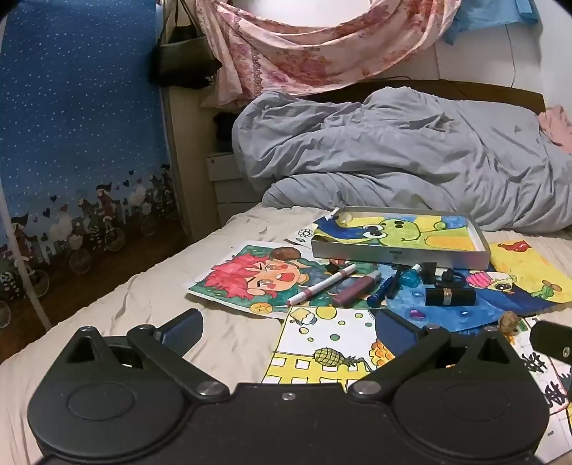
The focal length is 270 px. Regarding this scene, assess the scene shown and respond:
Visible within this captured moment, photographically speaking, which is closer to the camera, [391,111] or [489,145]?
[489,145]

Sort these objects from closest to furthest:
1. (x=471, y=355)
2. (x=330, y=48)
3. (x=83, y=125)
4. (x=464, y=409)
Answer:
(x=464, y=409) < (x=471, y=355) < (x=83, y=125) < (x=330, y=48)

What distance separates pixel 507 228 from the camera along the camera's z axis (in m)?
0.504

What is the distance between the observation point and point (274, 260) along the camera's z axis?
53.0 centimetres

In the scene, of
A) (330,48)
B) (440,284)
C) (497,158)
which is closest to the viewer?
(440,284)

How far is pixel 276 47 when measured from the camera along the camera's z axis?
1083 mm

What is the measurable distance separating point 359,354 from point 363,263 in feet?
0.767

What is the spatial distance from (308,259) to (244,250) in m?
0.149

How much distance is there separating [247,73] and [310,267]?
1.203 metres

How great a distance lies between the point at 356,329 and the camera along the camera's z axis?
31.6 cm

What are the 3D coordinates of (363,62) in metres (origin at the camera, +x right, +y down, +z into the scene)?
(0.364, -0.920, 1.075)

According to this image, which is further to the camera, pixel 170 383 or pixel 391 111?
pixel 391 111

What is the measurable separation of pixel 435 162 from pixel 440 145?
0.210 feet

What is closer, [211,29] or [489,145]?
[489,145]

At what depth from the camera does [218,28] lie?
106.0cm

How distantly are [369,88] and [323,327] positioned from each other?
1.283 m

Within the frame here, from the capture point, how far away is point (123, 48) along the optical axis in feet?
2.283

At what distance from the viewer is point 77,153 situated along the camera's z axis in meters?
0.644

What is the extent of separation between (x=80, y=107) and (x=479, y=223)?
49.95 inches

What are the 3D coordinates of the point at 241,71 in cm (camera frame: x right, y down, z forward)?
(-25.8, -92.2, 117.6)

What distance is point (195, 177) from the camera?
127.7 cm

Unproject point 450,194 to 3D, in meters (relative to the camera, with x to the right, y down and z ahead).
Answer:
(0.414, -0.134, 0.596)

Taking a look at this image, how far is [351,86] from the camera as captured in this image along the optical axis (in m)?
1.172
